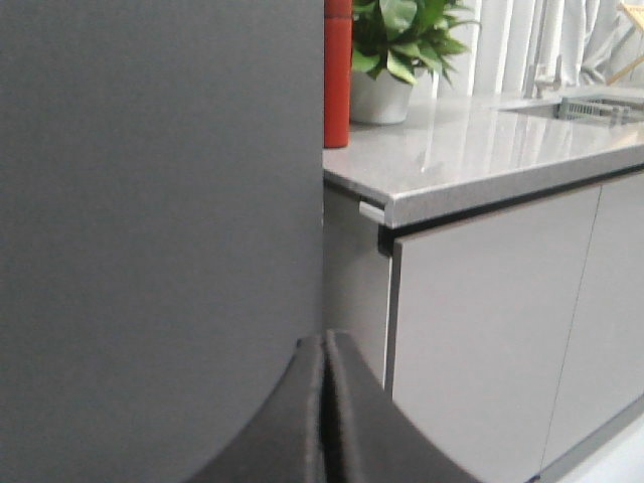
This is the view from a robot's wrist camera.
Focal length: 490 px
**Question:** Compared with the sink faucet at pixel (558,83), is the red cylinder at pixel (337,69) closer to the camera? Yes or no?
**Answer:** Yes.

**Question:** Estimate how far from the lens the potted green plant at pixel (387,50) is. Answer in cm. Reply in plain English.
**Answer:** Roughly 98.8 centimeters.

**Question:** ok so the spot at (603,62) and the spot at (533,326), which one is further away from the camera in this shot
Reply in plain English.
**Answer:** It's the spot at (603,62).

**Question:** What's the straight distance from the red cylinder at pixel (337,69) over to the sink faucet at pixel (558,83) in cm? Reply in plain English.
**Answer:** It comes to 111.9 centimeters.

**Question:** Which is closer to the camera if you compare the spot at (434,229) and the spot at (296,202)? Reply in plain English.
**Answer:** Closer: the spot at (296,202)

**Question:** Tell me which of the spot at (344,202) and the spot at (493,358) is more distant from the lens. Reply in plain English.
**Answer:** Probably the spot at (493,358).

**Question:** The spot at (545,167) is less than 50 centimeters from camera, true? Yes or no?
**Answer:** No.

**Question:** How much distance lies between the potted green plant at pixel (387,50) and the spot at (603,62), point to point in cm? Reply in plain English.
**Answer:** About 158.6 centimeters.

